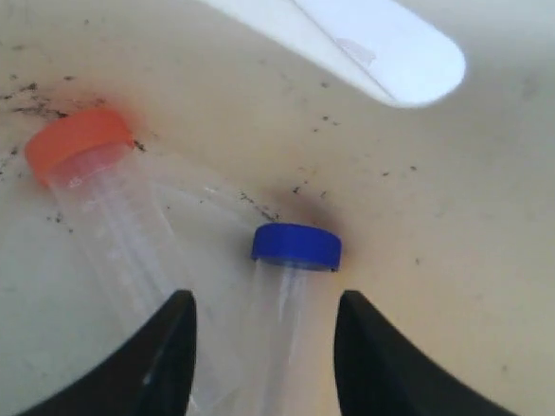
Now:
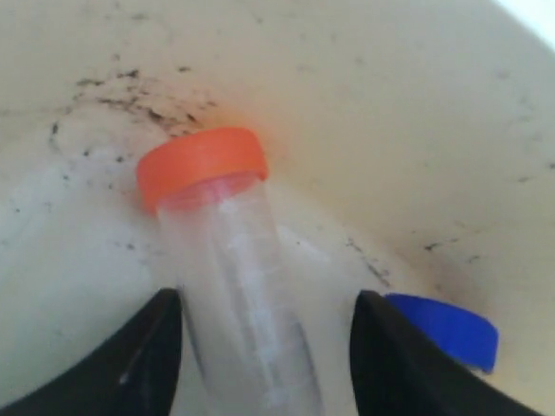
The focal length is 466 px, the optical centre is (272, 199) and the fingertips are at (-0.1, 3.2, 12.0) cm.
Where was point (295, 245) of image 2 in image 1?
[199, 204]
